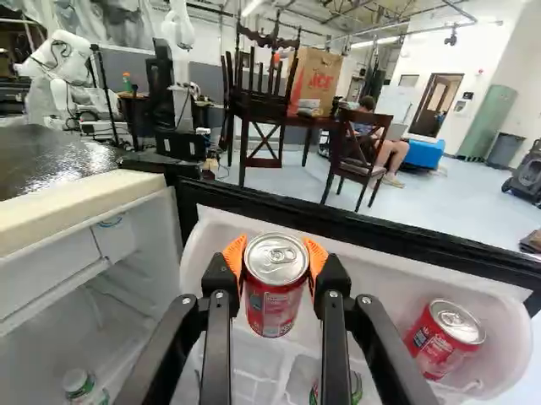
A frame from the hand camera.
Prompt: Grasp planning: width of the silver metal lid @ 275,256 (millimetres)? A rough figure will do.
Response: 53mm

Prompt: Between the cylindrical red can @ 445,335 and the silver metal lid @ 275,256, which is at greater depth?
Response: the cylindrical red can

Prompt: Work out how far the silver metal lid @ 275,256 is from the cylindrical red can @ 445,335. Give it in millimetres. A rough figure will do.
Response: 199mm

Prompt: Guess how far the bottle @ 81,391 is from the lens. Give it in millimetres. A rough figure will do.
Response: 387mm

